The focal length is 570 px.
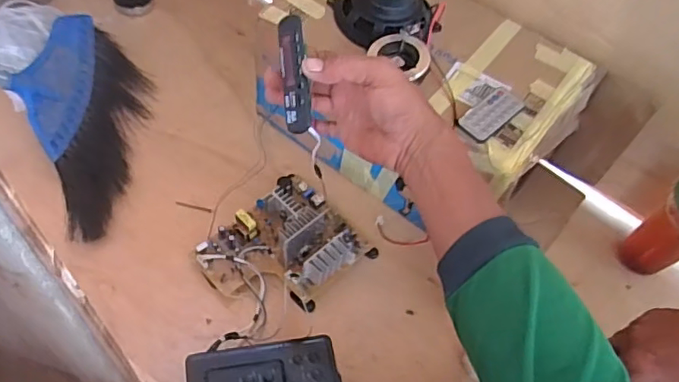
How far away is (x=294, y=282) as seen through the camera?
28.54 inches

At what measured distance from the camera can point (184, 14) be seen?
0.987 meters

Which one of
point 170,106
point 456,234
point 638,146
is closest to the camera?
point 456,234

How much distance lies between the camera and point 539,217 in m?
0.846

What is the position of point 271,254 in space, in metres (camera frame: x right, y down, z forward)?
(-0.090, 0.084, 0.736)

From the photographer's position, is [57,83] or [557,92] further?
[57,83]

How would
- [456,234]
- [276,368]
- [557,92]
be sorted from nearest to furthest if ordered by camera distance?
[456,234] < [276,368] < [557,92]

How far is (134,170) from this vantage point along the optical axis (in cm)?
80.6

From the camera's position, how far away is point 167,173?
80.8 cm

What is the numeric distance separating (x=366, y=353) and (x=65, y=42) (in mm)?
616

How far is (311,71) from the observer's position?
0.501 metres

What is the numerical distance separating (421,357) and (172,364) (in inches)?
12.12

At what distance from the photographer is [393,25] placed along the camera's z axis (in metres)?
0.707

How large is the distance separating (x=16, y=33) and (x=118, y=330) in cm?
47.9

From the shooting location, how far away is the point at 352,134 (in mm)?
556

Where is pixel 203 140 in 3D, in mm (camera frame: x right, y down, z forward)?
(-203, -73, 840)

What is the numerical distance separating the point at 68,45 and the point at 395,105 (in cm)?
57.7

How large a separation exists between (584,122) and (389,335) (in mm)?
390

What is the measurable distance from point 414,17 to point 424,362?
16.63 inches

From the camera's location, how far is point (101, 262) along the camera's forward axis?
28.63 inches

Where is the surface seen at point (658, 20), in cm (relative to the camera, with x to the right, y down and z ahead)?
(35.0, -18.5, 66.3)

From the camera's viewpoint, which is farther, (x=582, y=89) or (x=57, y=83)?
(x=57, y=83)

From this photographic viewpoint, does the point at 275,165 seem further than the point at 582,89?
Yes
